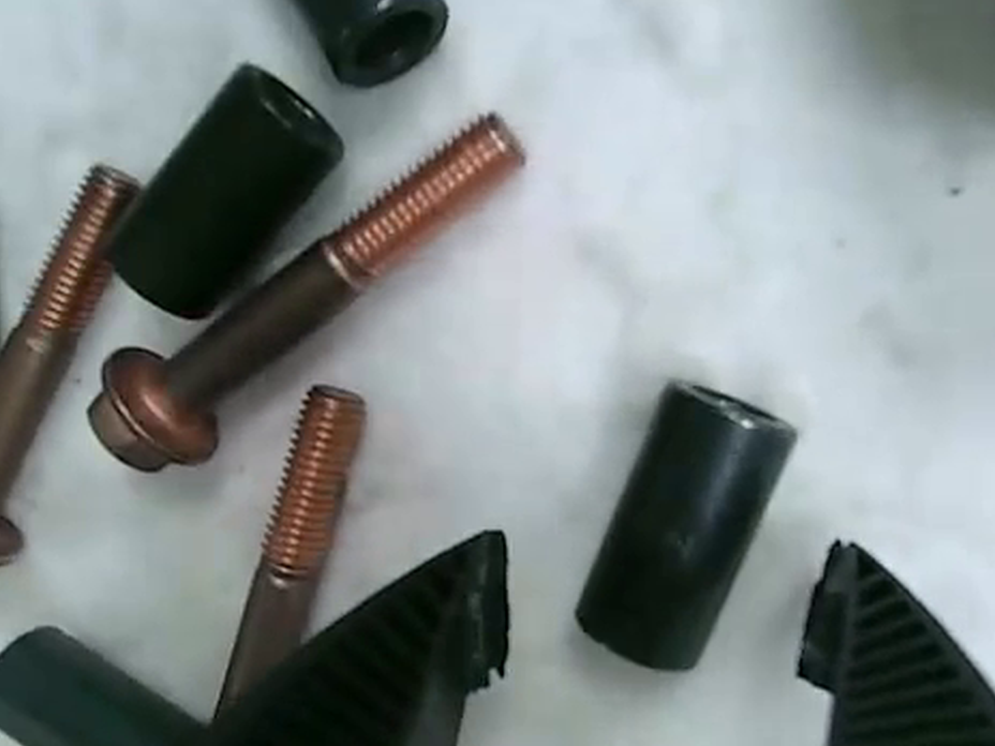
Q1. Longest visible extent of the sleeve?
A1. 3.5 centimeters.

Q2. Where along the depth axis is the sleeve, counting from the camera?
A2. 13.0 centimeters.

